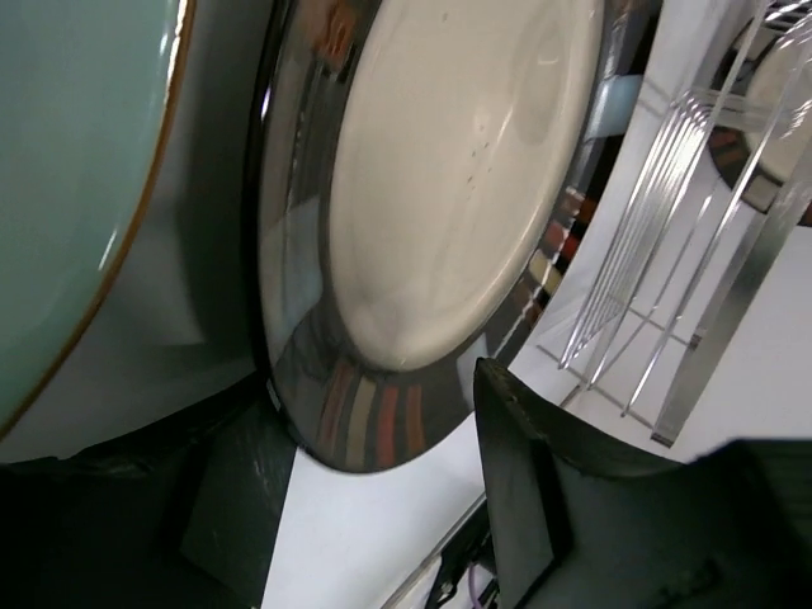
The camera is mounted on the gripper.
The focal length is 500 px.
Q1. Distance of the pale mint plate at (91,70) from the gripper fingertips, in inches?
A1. 4.1

